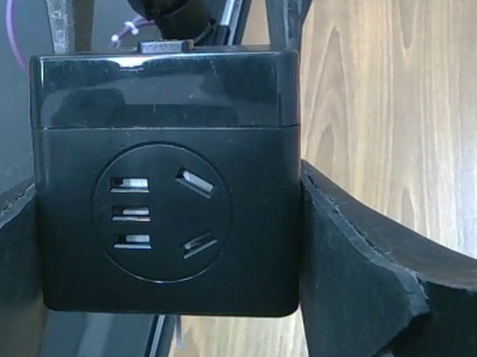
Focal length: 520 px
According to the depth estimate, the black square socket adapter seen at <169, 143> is 11.1 cm from the camera.
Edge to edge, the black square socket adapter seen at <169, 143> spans 5.8 cm.
